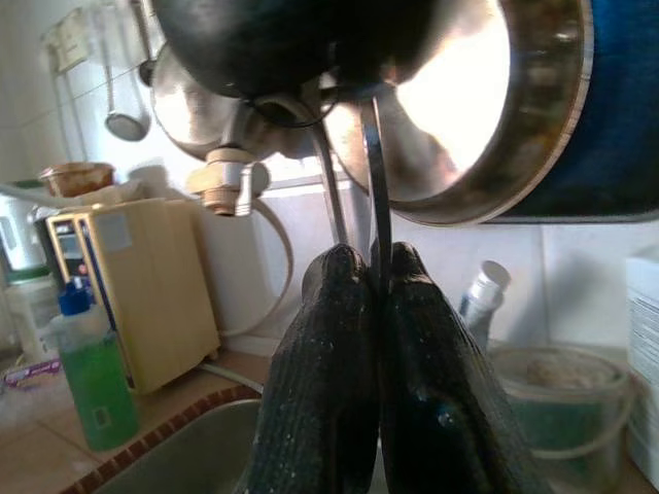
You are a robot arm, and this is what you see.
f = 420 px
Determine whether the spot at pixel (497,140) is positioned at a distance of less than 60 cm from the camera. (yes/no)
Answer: Yes.
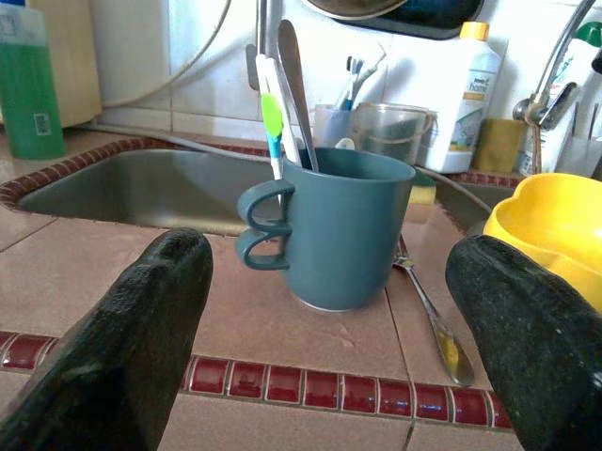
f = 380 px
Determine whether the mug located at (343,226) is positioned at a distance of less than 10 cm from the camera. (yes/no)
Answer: No.
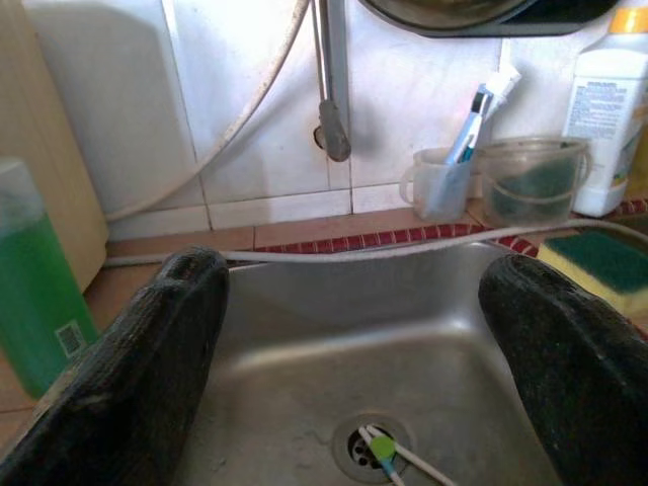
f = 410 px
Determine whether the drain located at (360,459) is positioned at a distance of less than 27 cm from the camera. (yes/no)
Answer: No.
